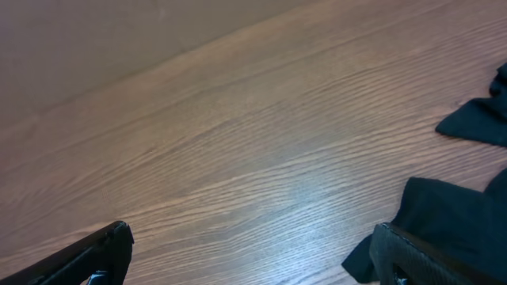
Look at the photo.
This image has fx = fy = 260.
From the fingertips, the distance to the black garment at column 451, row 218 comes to 32.9 centimetres.
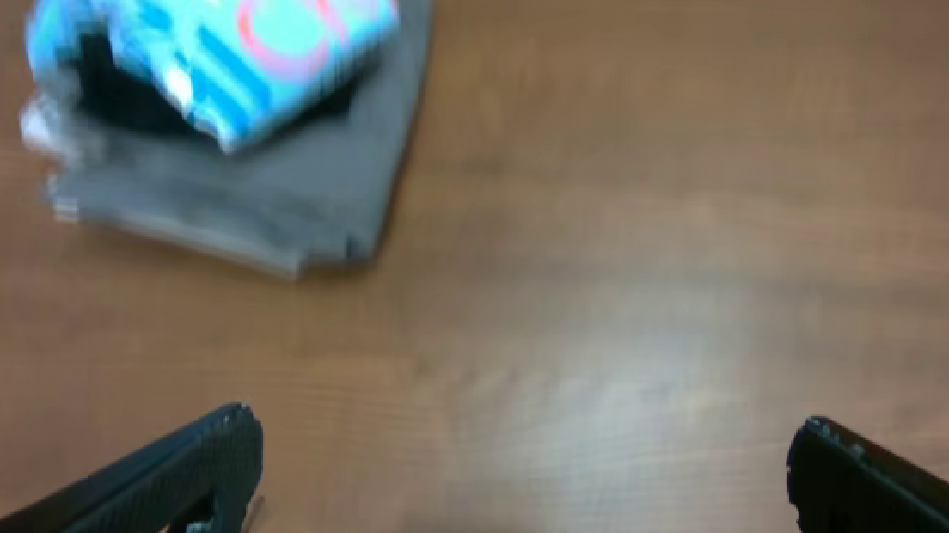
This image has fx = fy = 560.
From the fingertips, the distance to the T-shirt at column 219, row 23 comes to 36.5 centimetres.
